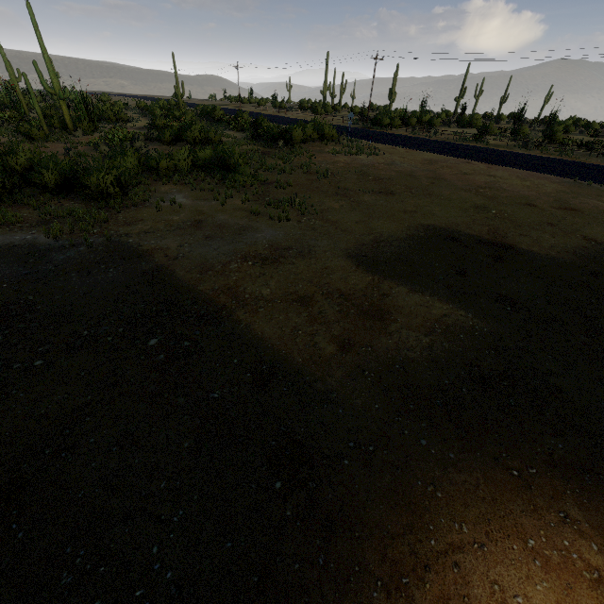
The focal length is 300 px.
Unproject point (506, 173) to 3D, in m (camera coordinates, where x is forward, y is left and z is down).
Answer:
(20.50, -13.87, -8.74)

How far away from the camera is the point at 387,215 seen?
44.4ft

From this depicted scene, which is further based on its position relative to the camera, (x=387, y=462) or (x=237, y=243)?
(x=237, y=243)

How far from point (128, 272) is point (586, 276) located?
13896 mm

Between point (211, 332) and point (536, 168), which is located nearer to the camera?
point (211, 332)

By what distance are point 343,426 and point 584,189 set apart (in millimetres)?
22051

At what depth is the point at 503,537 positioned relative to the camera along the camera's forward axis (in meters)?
3.62

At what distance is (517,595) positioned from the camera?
10.4 ft

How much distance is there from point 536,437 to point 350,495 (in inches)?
126

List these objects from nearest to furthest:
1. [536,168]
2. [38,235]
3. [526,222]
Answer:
[38,235]
[526,222]
[536,168]

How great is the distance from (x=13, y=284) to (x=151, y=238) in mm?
4104

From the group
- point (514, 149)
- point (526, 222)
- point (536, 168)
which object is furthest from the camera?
point (514, 149)

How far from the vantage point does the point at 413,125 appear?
4428 centimetres

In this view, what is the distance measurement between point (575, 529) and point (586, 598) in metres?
0.71

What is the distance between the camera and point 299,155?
24469 millimetres

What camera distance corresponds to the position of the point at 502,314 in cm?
755

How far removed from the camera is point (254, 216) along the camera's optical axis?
1314 centimetres

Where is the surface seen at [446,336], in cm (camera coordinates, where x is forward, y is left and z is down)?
(675, -324, 77)

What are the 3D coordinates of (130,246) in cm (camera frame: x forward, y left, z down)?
(1035, 587, -189)

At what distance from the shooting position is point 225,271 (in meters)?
8.97

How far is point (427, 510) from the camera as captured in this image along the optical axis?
3877 millimetres

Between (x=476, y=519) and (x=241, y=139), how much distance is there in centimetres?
3440

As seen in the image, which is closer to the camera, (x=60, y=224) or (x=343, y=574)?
(x=343, y=574)
